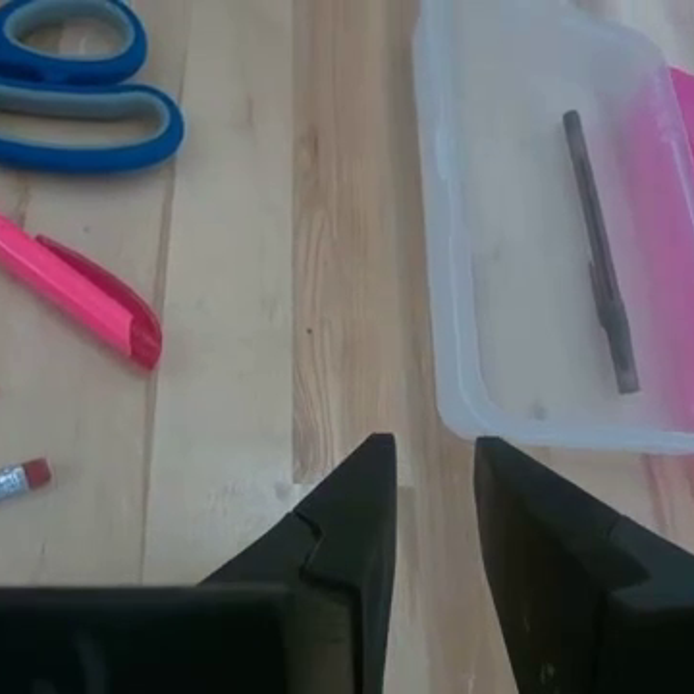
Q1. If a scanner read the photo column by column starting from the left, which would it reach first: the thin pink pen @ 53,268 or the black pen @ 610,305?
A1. The thin pink pen

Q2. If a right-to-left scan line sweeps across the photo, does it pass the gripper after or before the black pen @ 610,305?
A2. After

